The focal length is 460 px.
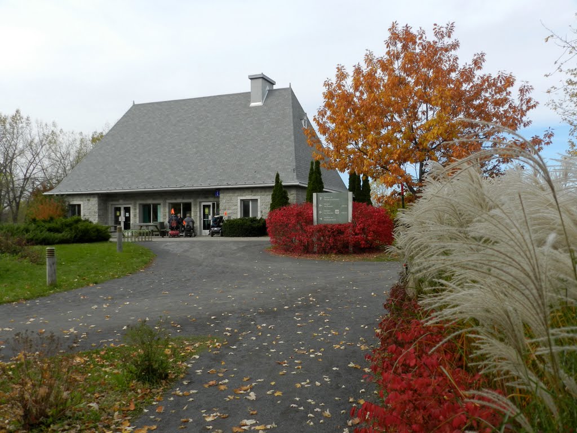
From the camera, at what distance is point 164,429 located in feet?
13.0

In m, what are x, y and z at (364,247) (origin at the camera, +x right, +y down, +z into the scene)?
(2.71, 1.09, 16.31)

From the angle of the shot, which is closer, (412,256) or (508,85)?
(412,256)

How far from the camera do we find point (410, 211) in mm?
5695

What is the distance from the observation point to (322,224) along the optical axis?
16312 millimetres

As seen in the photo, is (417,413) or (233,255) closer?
(417,413)

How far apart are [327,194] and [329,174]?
47.4 ft

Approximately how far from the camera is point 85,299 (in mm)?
9578

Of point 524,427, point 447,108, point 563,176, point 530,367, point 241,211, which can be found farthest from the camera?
point 241,211

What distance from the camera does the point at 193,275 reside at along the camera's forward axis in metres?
12.5

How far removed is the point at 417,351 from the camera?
3230 millimetres

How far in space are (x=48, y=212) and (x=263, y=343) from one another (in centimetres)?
2091

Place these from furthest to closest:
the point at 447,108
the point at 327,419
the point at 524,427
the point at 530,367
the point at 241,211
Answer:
the point at 241,211 → the point at 447,108 → the point at 327,419 → the point at 530,367 → the point at 524,427

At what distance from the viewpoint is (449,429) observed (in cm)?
205

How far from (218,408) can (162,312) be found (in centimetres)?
420

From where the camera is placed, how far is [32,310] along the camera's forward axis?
862 centimetres

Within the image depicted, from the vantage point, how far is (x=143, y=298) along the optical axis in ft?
31.4

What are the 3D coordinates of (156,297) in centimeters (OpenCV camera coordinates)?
(-276, 171, 962)

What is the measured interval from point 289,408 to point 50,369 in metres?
2.19

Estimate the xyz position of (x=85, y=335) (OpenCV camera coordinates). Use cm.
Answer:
(-297, 174, 674)

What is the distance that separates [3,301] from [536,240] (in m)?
10.1

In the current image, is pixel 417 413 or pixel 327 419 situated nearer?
pixel 417 413

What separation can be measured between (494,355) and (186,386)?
361 centimetres
